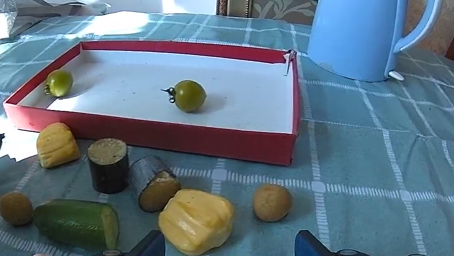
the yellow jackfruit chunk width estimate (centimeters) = 5
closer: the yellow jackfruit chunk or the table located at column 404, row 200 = yellow jackfruit chunk
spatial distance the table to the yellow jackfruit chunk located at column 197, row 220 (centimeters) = 19
